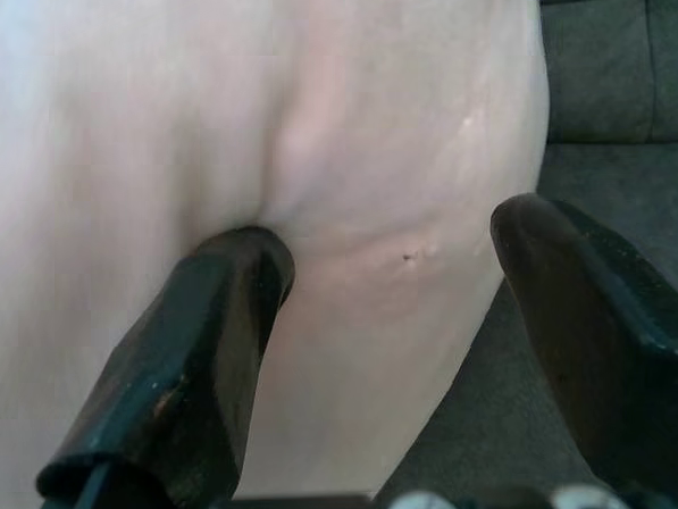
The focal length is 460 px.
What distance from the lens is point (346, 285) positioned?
118mm

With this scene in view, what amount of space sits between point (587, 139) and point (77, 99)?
1.356ft

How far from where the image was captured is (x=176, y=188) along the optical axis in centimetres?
7.9

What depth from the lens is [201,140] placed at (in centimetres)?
8.0

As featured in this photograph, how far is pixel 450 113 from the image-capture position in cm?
11.8

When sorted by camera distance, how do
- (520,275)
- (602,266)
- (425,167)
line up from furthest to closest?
(425,167), (520,275), (602,266)

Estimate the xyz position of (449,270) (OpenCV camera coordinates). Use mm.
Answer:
(30, 4, 124)

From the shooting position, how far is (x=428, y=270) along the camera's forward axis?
0.122 meters

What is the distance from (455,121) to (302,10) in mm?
50

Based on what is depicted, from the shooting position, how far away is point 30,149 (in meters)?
0.070

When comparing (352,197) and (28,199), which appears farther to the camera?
(352,197)

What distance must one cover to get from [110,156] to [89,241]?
0.014 metres

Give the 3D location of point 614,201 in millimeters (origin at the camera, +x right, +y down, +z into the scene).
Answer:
(236, -45, 387)

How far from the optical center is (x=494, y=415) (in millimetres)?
301

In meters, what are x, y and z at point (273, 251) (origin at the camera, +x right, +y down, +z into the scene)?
(-0.013, -0.001, 0.091)

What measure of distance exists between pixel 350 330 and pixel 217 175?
0.059 metres

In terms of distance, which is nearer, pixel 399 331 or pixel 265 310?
pixel 265 310

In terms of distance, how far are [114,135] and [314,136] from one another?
3.8 centimetres

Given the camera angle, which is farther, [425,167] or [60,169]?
[425,167]

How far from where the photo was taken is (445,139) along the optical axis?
11.8 cm

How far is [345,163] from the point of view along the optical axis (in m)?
0.102

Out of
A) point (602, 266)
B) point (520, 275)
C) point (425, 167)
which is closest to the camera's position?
point (602, 266)

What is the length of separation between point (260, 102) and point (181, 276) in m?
0.037
